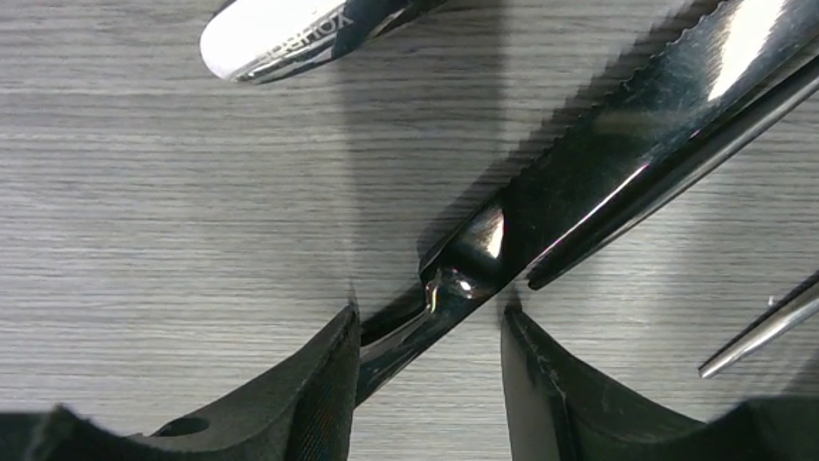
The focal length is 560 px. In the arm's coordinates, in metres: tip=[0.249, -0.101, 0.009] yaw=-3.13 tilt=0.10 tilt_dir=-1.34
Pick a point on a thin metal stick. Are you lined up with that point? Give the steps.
Thin metal stick: pixel (804, 307)
Spot straight below the gripper: (435, 314)
Error right in the image ≈ 0.090 m
Error up in the image ≈ 0.013 m
Image right, in the arm's axes = (cos(yaw), sin(yaw)) = (cos(-3.13), sin(-3.13)) = (-1.000, -0.012)
Image up, in the arm's axes = (-sin(yaw), cos(yaw)) = (0.012, -1.000)
Move = error right × image right + error up × image up = 0.090 × (-1.000, -0.012) + 0.013 × (0.012, -1.000) = (-0.090, -0.014) m
New position = tip + move = (0.249, -0.101) + (-0.090, -0.014) = (0.159, -0.115) m
Length of the move = √((-0.090)² + (-0.014)²) = 0.091 m
Lined up (within 0.02 m)? 0.091 ≥ 0.02, so no
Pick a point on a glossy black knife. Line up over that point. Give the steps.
Glossy black knife: pixel (632, 114)
Spot straight below the gripper: (435, 314)
Error right in the image ≈ 0.036 m
Error up in the image ≈ 0.066 m
Image right, in the arm's axes = (cos(yaw), sin(yaw)) = (cos(-3.13), sin(-3.13)) = (-1.000, -0.012)
Image up, in the arm's axes = (-sin(yaw), cos(yaw)) = (0.012, -1.000)
Move = error right × image right + error up × image up = 0.036 × (-1.000, -0.012) + 0.066 × (0.012, -1.000) = (-0.035, -0.066) m
New position = tip + move = (0.249, -0.101) + (-0.035, -0.066) = (0.214, -0.167) m
Length of the move = √((-0.035)² + (-0.066)²) = 0.075 m
Lined up before moving (within 0.02 m)? 0.075 ≥ 0.02, so no
